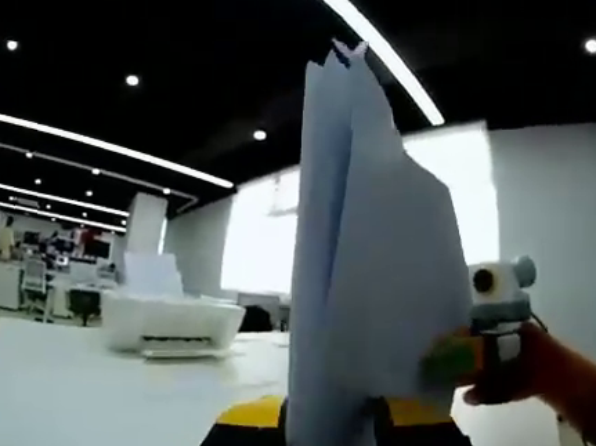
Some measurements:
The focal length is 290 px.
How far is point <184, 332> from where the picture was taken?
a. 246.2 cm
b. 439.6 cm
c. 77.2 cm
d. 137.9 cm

c

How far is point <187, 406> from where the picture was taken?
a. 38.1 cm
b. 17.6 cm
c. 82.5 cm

a

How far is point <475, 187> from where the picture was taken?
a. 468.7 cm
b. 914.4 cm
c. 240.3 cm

c

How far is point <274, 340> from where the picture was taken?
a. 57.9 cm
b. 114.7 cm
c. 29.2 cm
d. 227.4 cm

b

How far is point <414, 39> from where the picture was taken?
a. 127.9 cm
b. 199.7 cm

b

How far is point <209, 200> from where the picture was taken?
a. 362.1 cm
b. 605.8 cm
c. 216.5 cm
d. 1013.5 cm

b

